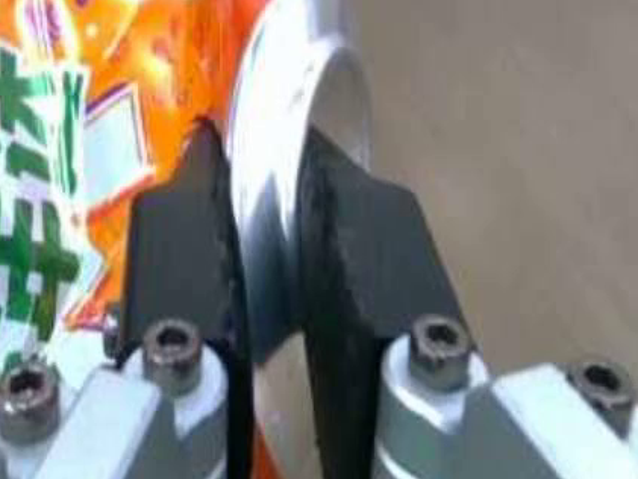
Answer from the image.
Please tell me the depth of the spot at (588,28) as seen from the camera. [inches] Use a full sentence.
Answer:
The spot at (588,28) is at a depth of 30 inches.
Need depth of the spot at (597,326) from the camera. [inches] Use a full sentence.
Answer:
Looking through the camera, the spot at (597,326) is about 22 inches away.
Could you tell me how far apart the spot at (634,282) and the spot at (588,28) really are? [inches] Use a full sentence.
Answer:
Measured point to point, the spot at (634,282) and the spot at (588,28) are 10 inches apart.
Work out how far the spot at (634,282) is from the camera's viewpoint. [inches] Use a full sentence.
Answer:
The camera is separated from the spot at (634,282) by 23 inches.
